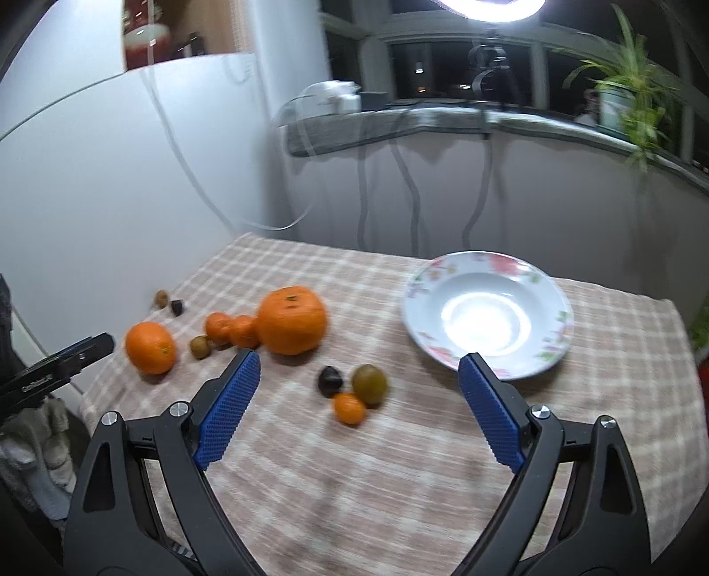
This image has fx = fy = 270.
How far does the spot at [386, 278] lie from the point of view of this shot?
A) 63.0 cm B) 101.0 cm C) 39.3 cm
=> C)
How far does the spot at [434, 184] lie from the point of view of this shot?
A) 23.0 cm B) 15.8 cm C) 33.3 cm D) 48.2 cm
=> D)
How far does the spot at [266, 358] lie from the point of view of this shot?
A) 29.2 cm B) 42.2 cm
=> A)
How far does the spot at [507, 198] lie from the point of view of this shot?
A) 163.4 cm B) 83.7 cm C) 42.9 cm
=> C)
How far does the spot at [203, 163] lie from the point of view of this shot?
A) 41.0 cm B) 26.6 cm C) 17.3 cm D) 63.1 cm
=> A)
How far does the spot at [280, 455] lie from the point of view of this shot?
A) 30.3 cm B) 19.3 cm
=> B)
